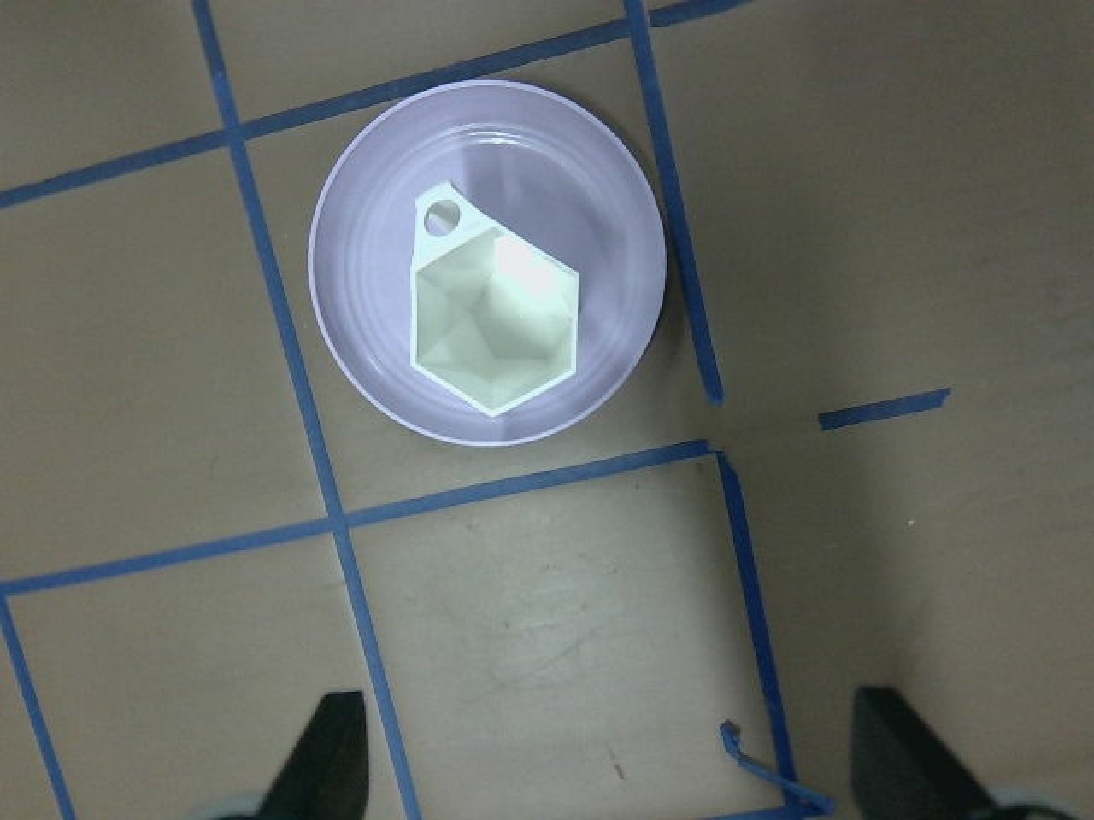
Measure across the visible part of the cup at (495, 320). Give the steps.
Physical span ≈ 10.3 cm
Endpoints: (495, 222), (495, 414)
Apparent span = 414 − 222 = 192 px
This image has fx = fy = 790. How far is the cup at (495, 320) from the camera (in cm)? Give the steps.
Depth = focal length × physical span ÷ apparent span = 790 × 10.3 ÷ 192 = 42.4 cm
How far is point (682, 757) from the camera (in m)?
0.494
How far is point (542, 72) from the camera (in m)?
0.442
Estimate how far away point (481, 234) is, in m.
0.419
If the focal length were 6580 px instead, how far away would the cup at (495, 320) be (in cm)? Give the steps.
Depth = focal length × physical span ÷ apparent span = 6580 × 10.3 ÷ 192 = 353.0 cm
